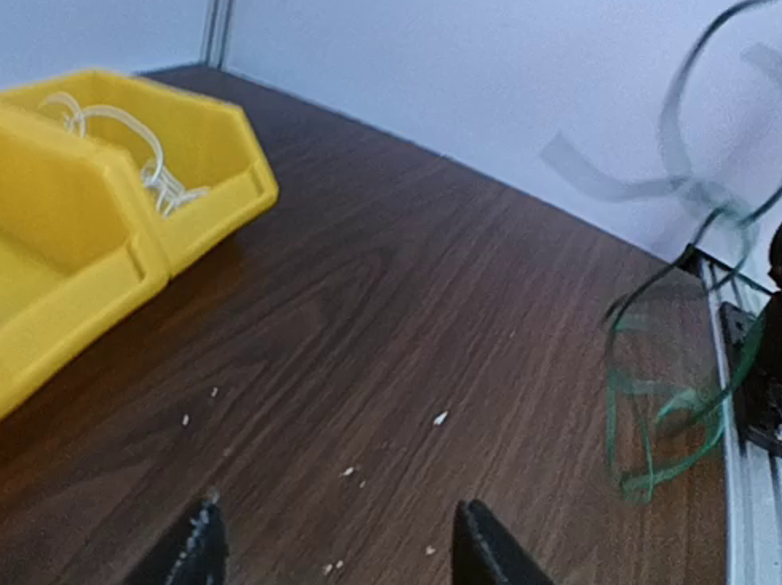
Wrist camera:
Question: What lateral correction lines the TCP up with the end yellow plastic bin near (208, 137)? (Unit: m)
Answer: left by 0.088 metres

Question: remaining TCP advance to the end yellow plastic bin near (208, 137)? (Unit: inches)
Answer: around 11.3 inches

